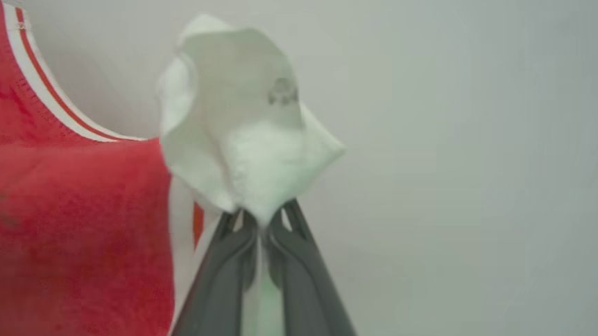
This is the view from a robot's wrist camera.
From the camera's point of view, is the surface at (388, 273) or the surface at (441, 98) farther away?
The surface at (388, 273) is the farther one.
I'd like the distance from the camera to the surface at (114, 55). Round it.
Around 26 centimetres.
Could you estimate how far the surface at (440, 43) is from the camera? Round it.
Somewhere near 23 centimetres.
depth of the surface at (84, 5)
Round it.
Approximately 25 centimetres.
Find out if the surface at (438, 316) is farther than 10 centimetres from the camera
yes
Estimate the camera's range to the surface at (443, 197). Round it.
Looks like 28 centimetres.
